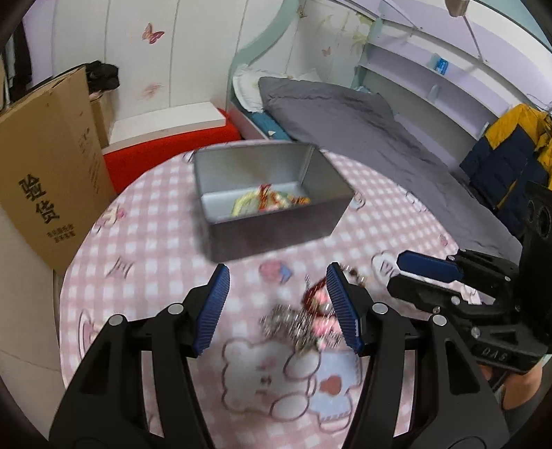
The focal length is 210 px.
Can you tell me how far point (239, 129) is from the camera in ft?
3.848

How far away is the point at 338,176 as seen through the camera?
216mm

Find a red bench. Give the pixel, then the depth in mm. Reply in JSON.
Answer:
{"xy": [172, 148], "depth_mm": 937}

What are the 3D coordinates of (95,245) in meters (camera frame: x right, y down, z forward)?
(-0.195, 0.025, 0.172)

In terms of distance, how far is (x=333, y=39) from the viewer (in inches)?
44.13

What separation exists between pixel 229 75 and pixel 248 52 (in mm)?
193

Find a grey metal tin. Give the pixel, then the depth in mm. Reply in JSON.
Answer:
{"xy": [276, 224], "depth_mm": 179}

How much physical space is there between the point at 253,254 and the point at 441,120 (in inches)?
64.74

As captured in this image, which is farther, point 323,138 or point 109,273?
point 323,138

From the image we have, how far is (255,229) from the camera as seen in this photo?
173mm

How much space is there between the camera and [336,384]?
0.143 metres

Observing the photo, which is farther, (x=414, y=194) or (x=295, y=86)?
(x=295, y=86)

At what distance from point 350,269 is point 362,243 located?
0.045m

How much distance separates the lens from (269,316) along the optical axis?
0.578 feet

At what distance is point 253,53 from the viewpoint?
1.015m

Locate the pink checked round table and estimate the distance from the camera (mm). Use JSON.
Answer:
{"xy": [145, 242], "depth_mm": 192}

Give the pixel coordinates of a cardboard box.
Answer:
(47, 161)

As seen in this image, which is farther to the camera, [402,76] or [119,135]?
[402,76]

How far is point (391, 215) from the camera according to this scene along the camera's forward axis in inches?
11.69

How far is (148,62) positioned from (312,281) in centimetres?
130.6

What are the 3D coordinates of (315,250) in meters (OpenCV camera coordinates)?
(0.042, 0.028, 0.230)
